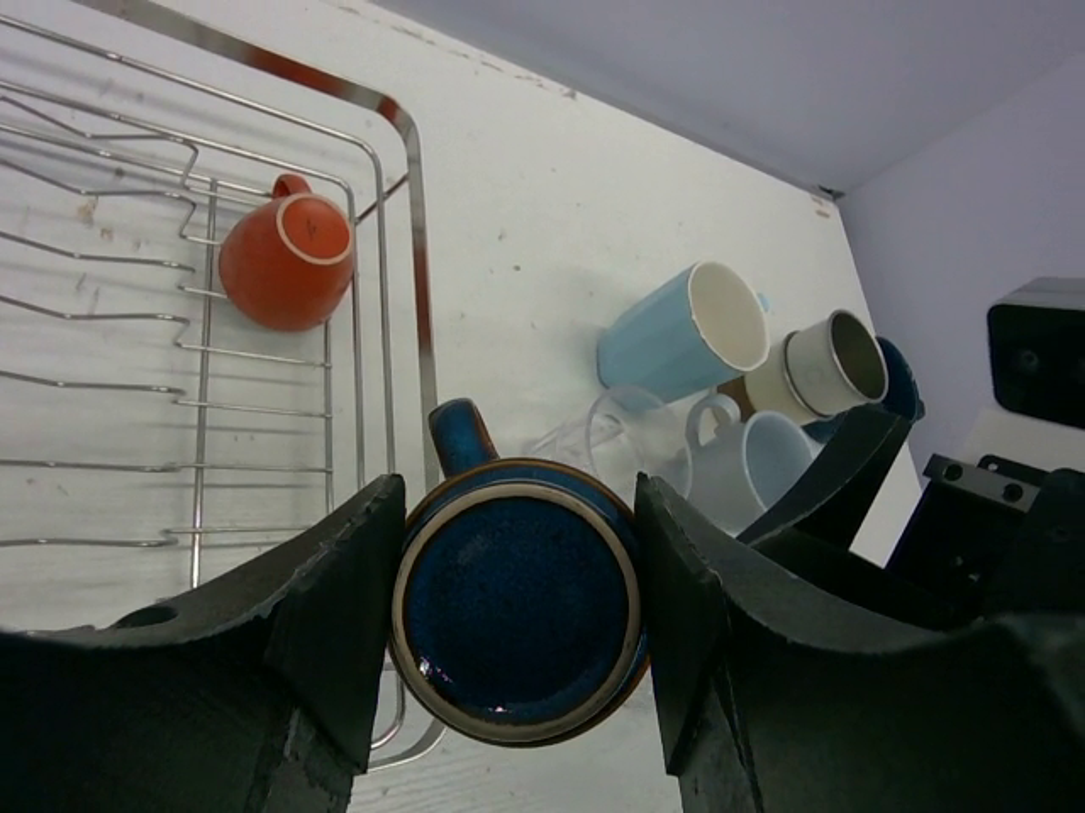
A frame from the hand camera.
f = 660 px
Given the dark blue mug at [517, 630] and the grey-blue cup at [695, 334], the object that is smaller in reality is the dark blue mug.
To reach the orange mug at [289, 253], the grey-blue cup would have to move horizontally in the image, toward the left.
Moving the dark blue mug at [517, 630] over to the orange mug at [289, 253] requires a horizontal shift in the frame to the left.
